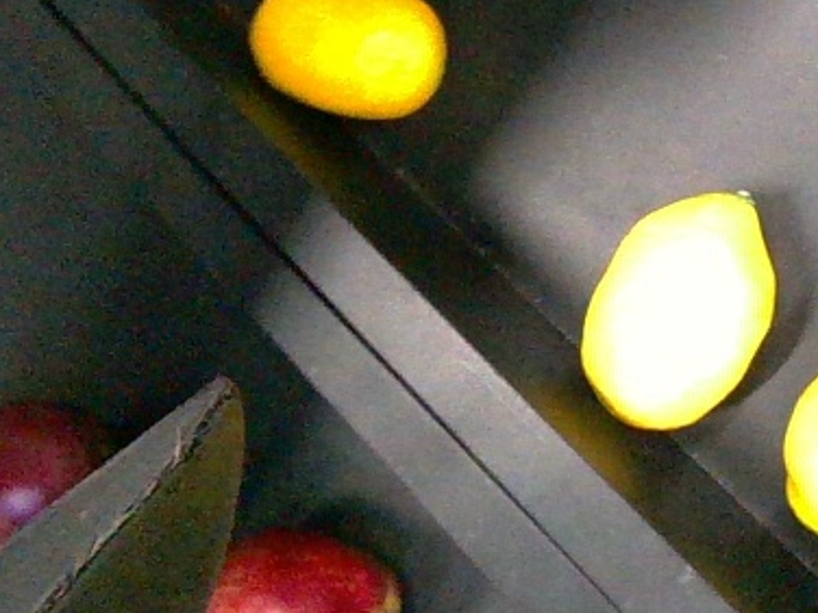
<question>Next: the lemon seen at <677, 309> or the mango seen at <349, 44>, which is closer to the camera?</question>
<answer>the lemon</answer>
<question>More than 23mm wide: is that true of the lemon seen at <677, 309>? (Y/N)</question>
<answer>Y</answer>
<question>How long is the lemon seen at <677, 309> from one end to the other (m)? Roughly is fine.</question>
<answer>0.08m</answer>
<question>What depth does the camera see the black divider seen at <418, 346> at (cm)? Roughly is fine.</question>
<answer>28cm</answer>
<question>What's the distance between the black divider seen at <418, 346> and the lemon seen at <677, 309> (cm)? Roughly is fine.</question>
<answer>8cm</answer>
